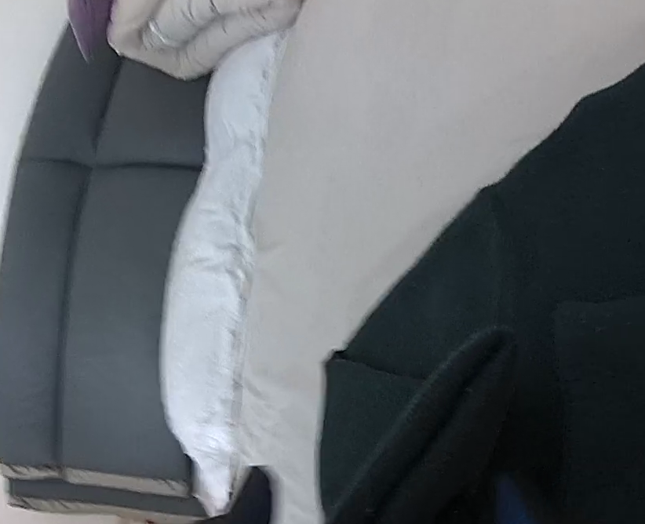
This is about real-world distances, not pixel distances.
Q1. Straight-line distance, the spot at 191,187 to the spot at 71,490?
A1. I get 96.5 cm.

Q2. is the spot at 71,490 more distant from the lens than the spot at 614,39
True or false?
A2. true

Q3. Farther one, the spot at 614,260 or the spot at 60,397?
A3. Probably the spot at 60,397.

Q4. Could you work out the distance between the spot at 245,440 and the spot at 614,260?
A4. Around 69.6 cm, point to point.

